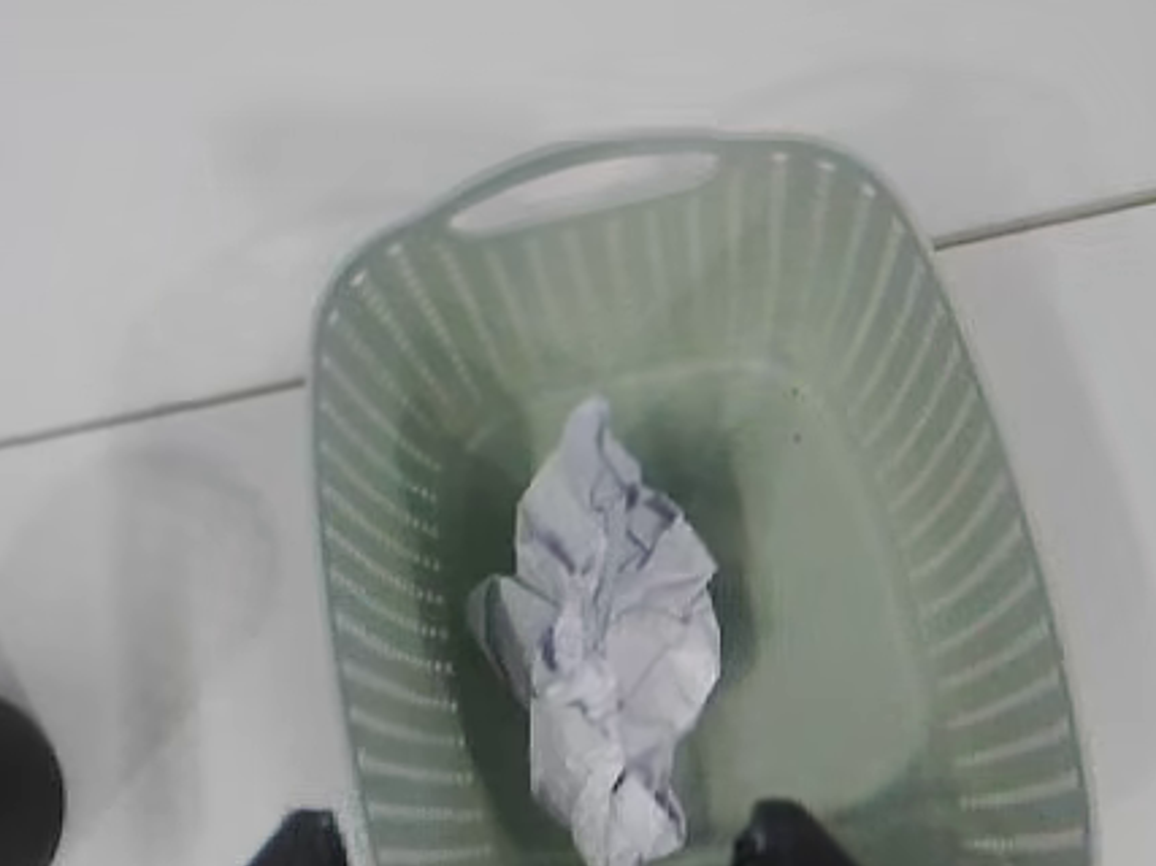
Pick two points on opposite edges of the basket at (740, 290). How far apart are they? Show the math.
Actual span ≈ 15.7 cm
Opposite edges: (337, 660), (1027, 533)
Span in the image = √((1027 - 337)² + (660 - 533)²) = 702 px
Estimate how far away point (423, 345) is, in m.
0.365
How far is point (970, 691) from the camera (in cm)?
33.7
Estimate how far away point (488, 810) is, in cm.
37.1
